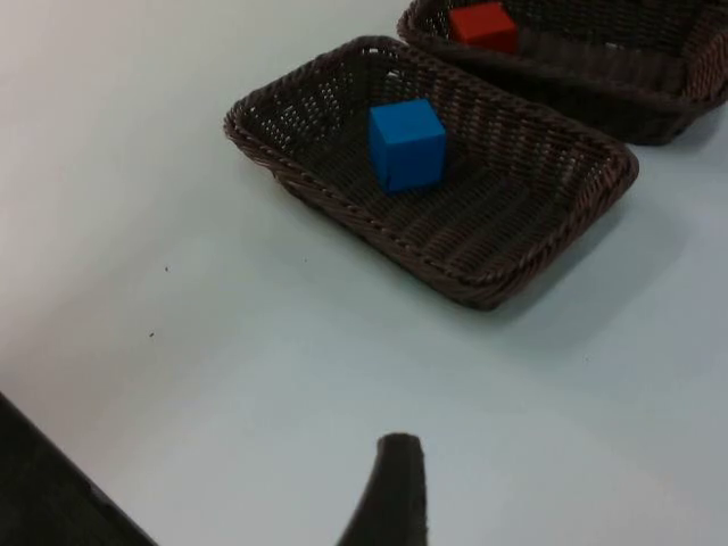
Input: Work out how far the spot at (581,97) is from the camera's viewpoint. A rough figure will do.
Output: That's 59 cm.
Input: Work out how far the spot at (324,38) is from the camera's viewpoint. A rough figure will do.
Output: That's 77 cm.
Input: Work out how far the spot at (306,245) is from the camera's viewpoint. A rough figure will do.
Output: That's 56 cm.
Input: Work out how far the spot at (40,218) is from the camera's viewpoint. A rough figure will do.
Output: That's 59 cm.
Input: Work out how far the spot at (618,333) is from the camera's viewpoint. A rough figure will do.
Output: That's 48 cm.
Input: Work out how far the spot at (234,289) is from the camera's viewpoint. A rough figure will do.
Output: That's 53 cm.
